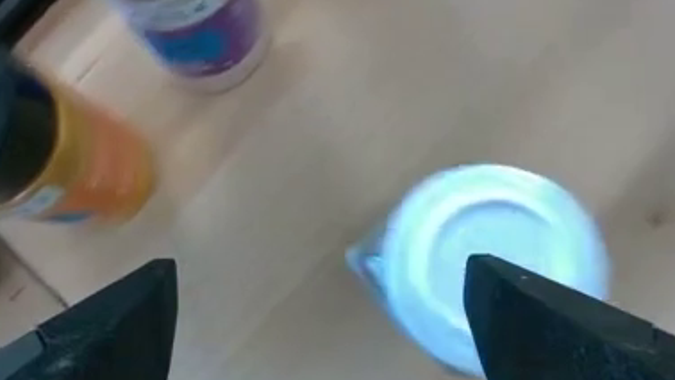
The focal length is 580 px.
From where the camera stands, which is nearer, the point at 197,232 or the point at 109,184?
the point at 109,184

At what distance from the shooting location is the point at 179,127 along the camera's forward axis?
0.237 meters

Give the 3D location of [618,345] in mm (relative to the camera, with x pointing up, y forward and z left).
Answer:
(-19, 74, -33)

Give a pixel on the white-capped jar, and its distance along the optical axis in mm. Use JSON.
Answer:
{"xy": [491, 211], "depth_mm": 128}

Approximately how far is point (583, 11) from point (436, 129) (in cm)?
7.7

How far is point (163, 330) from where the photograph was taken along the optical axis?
94 millimetres

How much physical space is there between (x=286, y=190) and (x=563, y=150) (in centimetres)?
11.0

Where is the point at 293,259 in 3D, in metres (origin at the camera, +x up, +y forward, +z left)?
(-0.028, 0.231, 0.018)

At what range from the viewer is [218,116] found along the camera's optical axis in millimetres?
238

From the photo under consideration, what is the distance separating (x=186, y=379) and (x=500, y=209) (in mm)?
152

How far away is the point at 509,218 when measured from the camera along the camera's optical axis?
0.128 meters

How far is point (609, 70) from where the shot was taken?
24.4 cm

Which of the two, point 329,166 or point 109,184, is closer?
point 109,184

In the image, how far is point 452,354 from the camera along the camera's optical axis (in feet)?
0.402

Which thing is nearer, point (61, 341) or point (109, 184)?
point (61, 341)

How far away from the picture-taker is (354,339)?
0.748ft

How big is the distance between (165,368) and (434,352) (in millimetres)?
56

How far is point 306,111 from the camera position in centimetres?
23.9
